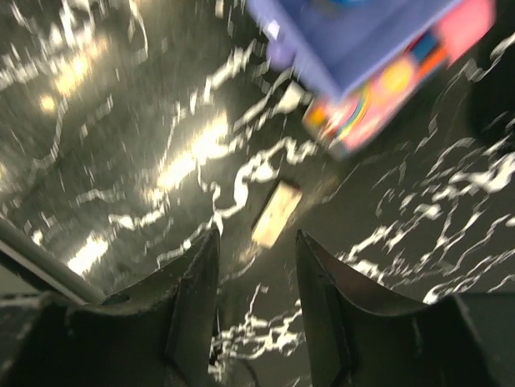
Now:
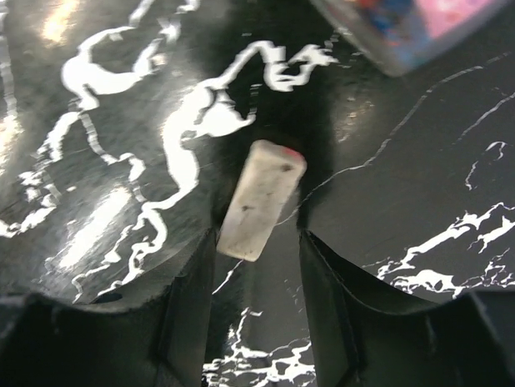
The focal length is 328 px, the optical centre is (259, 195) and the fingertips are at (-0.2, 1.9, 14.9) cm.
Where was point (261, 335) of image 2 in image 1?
[265, 307]
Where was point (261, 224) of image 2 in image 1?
[277, 225]
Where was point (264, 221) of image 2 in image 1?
[279, 224]
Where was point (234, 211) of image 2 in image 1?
[264, 217]
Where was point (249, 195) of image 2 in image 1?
[273, 209]
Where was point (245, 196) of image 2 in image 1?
[271, 209]
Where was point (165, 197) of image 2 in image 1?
[227, 207]
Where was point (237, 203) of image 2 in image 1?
[267, 213]
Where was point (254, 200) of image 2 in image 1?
[275, 212]
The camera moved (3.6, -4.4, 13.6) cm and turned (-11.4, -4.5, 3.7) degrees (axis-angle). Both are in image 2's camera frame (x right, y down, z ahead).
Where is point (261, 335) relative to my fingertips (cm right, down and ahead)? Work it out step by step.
Match in image 1: (265, 307)
Lens distortion: small
Without the rotation = (265, 307) rotated by (11.4, 4.5, -3.7) degrees = (295, 237)
Disparity in y = 237 - 335 = -98 px
Pixels from centre = 237 - 195 = 42 px
Depth = (focal length * move down - pixels from centre * move ahead) / disparity = (328 * (-4.4) - 42 * 13.6) / (-98) = (-1443.2 - 571.2) / (-98) = -2014.4 / (-98) = 20.6 cm
Right of the camera = (x - centre x) * depth / focal length = (261 - 259) * 20.6 / 328 = 0.1 cm
Down from the camera = (y - centre y) * depth / focal length = (335 - 195) * 20.6 / 328 = 8.8 cm
From the fingertips = (right, down, depth) - fingertips = (0.1, 8.8, 20.6) - (-0.2, 1.9, 14.9) = (0.3, 6.9, 5.7) cm
Would the fingertips close on that exact spot? no
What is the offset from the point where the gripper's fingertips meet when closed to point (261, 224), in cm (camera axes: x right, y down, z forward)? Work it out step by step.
Match in image 1: (277, 225)
Lens distortion: small
Without the rotation = (277, 225) rotated by (11.4, 4.5, -3.7) degrees = (303, 157)
Disparity in y = 157 - 224 = -67 px
Pixels from centre = 157 - 195 = -38 px
Depth = (focal length * move down - pixels from centre * move ahead) / disparity = (328 * (-4.4) - (-38) * 13.6) / (-67) = (-1443.2 - (-516.8)) / (-67) = -926.4 / (-67) = 13.8 cm
Right of the camera = (x - centre x) * depth / focal length = (261 - 259) * 13.8 / 328 = 0.1 cm
Down from the camera = (y - centre y) * depth / focal length = (224 - 195) * 13.8 / 328 = 1.2 cm
From the fingertips = (right, down, depth) - fingertips = (0.1, 1.2, 13.8) - (-0.2, 1.9, 14.9) = (0.3, -0.7, -1.1) cm
Would the fingertips close on that exact spot? maybe
